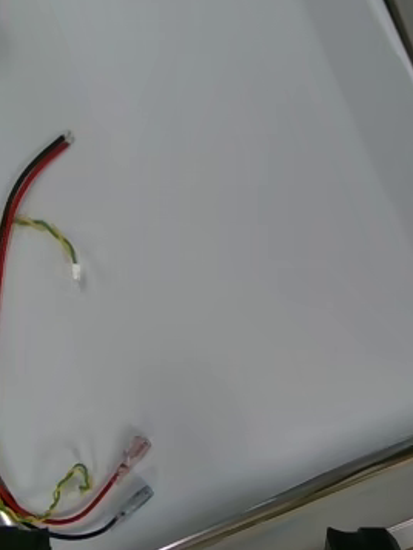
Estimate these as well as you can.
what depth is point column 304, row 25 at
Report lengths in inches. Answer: 8.2 inches
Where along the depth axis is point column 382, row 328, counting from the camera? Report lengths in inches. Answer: 9.2 inches
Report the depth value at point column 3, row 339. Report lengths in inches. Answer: 9.2 inches
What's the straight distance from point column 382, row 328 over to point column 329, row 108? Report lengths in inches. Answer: 3.3 inches
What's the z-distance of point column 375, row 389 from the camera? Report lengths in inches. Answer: 9.4 inches
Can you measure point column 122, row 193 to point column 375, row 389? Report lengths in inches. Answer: 4.8 inches
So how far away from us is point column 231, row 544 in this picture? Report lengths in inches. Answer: 9.6 inches
